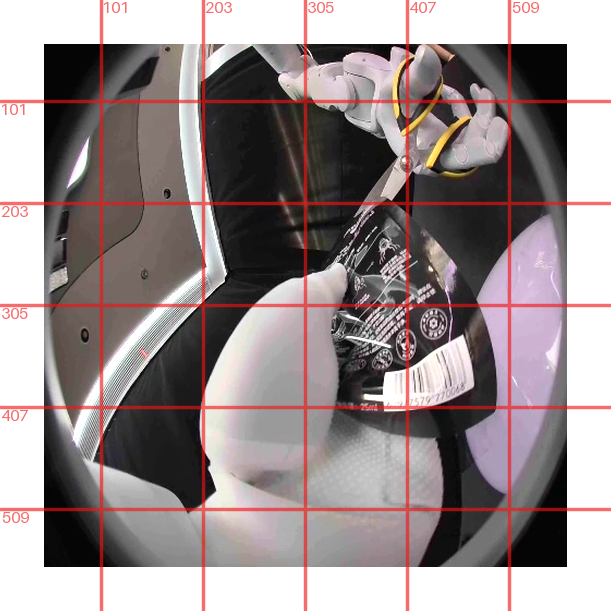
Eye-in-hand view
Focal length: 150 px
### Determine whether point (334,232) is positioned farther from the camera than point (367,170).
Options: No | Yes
Yes

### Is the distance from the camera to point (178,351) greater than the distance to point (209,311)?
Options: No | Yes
No

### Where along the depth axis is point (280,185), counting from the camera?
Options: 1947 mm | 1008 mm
1008 mm

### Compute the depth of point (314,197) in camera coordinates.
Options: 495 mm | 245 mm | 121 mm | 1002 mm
1002 mm

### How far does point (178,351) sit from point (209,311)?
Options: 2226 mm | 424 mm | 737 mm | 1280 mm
424 mm

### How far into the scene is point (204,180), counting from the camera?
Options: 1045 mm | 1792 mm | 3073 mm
1045 mm

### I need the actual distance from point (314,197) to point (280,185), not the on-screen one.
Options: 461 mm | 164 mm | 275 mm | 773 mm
275 mm

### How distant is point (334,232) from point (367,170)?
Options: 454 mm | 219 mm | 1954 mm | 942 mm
454 mm

